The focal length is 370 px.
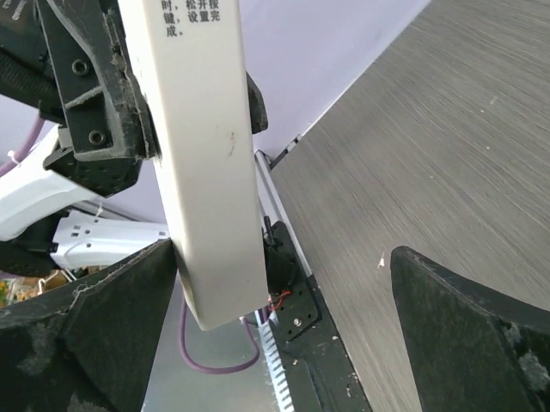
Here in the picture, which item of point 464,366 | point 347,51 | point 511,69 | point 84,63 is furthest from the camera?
point 347,51

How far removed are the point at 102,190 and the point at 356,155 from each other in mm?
383

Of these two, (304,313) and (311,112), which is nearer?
(304,313)

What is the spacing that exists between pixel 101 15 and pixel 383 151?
0.474m

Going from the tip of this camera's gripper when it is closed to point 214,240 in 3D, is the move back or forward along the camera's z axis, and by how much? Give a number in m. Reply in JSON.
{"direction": "back", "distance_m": 0.024}

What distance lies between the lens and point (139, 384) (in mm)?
113

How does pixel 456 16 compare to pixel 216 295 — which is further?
pixel 456 16

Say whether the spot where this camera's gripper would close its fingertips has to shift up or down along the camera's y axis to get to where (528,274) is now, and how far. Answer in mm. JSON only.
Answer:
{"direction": "down", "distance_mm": 49}

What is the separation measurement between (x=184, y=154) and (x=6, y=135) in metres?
0.703

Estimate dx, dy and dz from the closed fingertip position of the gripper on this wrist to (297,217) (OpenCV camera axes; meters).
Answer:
(0.036, 0.002, 0.478)

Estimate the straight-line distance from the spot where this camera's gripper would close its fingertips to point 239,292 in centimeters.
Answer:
2.5

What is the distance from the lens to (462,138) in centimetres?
45.8

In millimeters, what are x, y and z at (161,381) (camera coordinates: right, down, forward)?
(-220, 340, 723)

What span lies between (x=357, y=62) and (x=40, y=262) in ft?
2.023

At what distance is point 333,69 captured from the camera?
0.717 metres

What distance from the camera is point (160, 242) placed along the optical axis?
135mm

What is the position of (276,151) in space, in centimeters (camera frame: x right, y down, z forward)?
(0.4, -11.9, 81.1)

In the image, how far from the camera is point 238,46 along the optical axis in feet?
0.346

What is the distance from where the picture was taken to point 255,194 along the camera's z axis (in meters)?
0.124

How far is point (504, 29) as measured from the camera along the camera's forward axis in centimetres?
47.5

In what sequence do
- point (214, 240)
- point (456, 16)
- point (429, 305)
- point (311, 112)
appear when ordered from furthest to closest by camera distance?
1. point (311, 112)
2. point (456, 16)
3. point (214, 240)
4. point (429, 305)

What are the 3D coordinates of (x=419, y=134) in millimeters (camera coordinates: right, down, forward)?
(202, -100, 509)

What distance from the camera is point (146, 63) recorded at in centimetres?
10.1

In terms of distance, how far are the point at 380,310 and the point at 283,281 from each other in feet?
0.509

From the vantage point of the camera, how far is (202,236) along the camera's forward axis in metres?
0.124

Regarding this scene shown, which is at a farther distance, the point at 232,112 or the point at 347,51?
the point at 347,51

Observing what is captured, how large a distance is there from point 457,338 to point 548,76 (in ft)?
1.496
